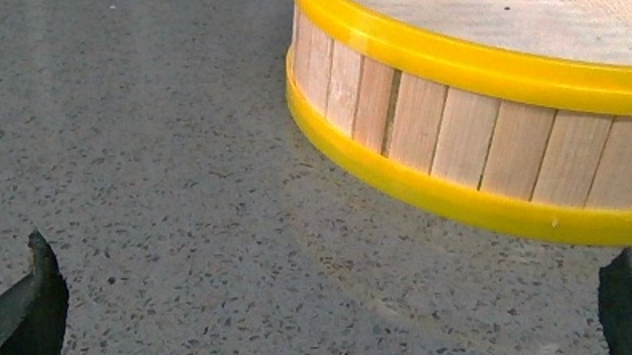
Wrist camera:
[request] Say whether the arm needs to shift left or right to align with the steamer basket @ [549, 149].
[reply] right
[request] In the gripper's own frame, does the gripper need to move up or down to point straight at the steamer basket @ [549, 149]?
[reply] Down
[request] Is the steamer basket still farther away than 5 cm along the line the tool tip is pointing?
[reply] Yes
